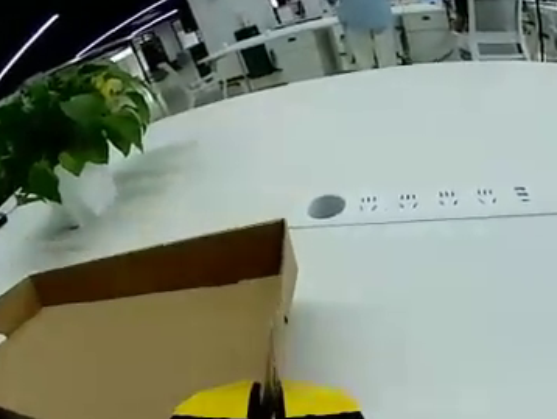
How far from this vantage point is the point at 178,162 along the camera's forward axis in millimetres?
609

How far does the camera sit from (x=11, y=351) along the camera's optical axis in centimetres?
21.1

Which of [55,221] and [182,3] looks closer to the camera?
[55,221]

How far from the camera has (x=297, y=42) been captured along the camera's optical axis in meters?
2.624

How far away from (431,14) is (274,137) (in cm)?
244.9

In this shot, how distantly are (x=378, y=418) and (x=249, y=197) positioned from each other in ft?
1.003

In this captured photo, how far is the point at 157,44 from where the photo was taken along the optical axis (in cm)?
499.5

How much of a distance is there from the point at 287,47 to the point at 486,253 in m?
2.858

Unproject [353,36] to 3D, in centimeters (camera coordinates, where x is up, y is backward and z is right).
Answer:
(134.1, -224.0, 58.7)

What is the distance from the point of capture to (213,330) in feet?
0.621

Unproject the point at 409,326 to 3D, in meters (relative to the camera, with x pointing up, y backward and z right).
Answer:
(-0.079, -0.204, 0.092)

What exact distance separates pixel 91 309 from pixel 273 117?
1.646 feet

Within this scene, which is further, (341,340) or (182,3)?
(182,3)

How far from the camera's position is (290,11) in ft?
15.090

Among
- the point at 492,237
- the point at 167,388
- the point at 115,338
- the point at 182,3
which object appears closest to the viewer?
the point at 167,388

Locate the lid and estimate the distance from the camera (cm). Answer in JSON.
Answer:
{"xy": [139, 351], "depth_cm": 18.5}

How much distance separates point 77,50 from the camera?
4556 mm

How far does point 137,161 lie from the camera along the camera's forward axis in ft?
2.377
